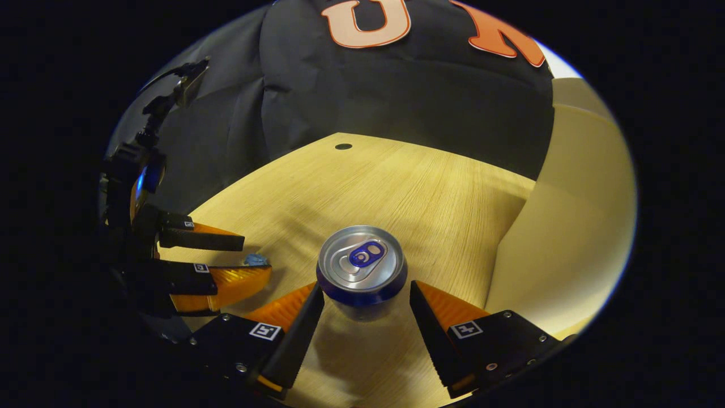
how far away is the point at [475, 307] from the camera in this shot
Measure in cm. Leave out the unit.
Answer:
8.8
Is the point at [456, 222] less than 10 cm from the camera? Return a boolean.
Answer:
False
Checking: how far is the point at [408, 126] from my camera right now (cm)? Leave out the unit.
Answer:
47.6
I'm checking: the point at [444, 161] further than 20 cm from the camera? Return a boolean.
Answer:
True
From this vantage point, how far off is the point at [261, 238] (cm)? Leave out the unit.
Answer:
24.5
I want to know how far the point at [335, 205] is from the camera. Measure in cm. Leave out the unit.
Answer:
30.2
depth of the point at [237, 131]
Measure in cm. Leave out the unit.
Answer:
48.5
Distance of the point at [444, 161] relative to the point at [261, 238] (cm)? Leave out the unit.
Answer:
45.5
